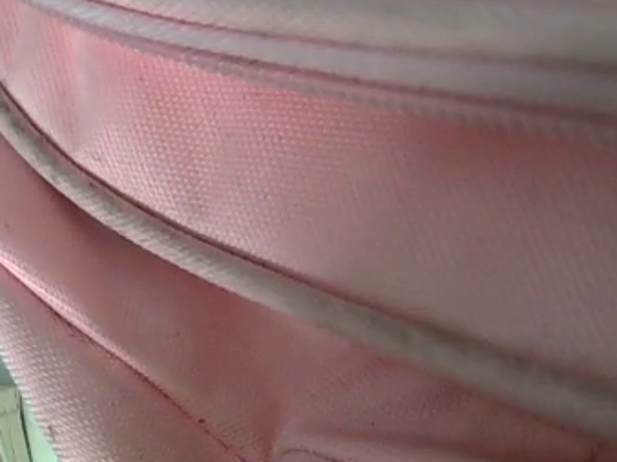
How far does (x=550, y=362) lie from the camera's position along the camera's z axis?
0.078 meters

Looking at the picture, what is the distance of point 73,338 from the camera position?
0.371 feet

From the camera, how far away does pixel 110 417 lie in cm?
10.9

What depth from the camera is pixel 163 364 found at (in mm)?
108

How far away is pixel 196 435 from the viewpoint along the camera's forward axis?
0.109 metres

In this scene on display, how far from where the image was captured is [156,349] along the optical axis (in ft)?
0.356

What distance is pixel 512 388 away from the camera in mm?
80
